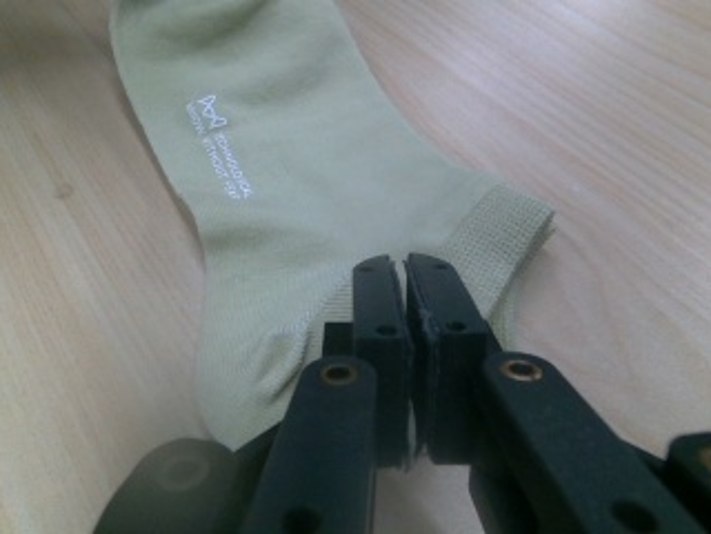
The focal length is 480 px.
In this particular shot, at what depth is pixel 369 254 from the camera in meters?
0.123

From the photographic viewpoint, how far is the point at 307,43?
182mm

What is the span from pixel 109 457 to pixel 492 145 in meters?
0.143

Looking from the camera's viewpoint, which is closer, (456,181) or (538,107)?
(456,181)

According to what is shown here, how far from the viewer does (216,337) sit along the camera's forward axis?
106 millimetres

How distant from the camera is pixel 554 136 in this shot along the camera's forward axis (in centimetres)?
16.7

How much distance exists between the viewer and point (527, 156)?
161 mm

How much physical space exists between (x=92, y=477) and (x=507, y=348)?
0.311 ft

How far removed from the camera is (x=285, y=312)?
4.24 inches

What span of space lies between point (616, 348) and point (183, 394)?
0.354 ft

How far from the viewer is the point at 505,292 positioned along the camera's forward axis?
0.112 meters

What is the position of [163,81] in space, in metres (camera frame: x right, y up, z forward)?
(-0.069, 0.067, 0.174)

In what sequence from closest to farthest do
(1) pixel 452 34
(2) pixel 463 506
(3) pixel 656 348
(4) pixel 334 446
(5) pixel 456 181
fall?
(4) pixel 334 446 < (2) pixel 463 506 < (3) pixel 656 348 < (5) pixel 456 181 < (1) pixel 452 34

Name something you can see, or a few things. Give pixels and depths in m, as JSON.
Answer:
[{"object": "ribbed cuff", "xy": [503, 234], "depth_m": 0.121}]

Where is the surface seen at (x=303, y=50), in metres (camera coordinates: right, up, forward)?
(-0.019, 0.081, 0.180)

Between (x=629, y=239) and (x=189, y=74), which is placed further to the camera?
(x=189, y=74)

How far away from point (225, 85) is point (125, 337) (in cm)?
9.6

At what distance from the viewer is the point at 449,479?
10.6 cm
